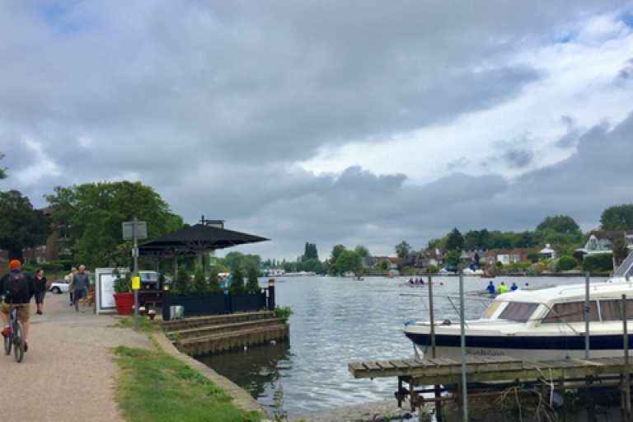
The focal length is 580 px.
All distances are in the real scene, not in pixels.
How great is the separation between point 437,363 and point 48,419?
6.22 m

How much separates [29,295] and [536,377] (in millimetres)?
9725

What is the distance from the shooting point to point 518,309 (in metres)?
14.0

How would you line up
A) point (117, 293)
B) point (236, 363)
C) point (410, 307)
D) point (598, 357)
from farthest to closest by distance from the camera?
point (410, 307) > point (117, 293) > point (236, 363) > point (598, 357)

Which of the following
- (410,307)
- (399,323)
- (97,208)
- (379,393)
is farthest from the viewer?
(97,208)

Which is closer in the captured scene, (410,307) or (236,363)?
(236,363)

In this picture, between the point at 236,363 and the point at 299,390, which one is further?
the point at 236,363

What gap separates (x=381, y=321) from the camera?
3497 cm

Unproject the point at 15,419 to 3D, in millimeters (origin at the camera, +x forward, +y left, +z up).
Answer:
(7461, 3860, -2667)

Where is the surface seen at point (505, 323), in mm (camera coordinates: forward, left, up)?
(13734, -4462, -2654)

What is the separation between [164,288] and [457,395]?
467 inches

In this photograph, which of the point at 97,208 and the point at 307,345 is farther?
the point at 97,208

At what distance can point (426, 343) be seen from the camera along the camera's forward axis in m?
13.6

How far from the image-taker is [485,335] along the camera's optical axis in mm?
13156

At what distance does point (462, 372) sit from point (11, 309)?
8.66 meters

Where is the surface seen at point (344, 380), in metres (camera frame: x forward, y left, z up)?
(16.75, -0.82, -4.87)

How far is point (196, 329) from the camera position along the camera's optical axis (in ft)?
65.2

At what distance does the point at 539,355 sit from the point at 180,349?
10630mm

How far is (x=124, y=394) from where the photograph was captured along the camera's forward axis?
29.1 feet

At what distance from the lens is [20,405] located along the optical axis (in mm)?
8078

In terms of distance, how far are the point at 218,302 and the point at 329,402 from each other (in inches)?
350

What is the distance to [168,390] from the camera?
959cm

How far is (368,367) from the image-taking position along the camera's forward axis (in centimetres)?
1009
